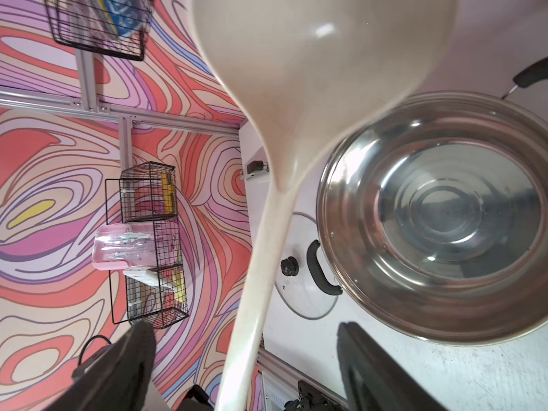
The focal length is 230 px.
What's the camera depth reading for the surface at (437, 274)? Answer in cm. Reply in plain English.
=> About 37.4 cm from the camera.
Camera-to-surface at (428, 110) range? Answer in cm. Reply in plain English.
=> 28.9 cm or so.
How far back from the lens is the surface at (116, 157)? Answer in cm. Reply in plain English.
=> Looks like 60.8 cm.
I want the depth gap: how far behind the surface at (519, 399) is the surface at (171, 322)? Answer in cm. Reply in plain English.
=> My estimate is 16.5 cm.
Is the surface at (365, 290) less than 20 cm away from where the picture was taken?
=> nope
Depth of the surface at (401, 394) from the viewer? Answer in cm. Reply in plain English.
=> Maybe 6.8 cm.
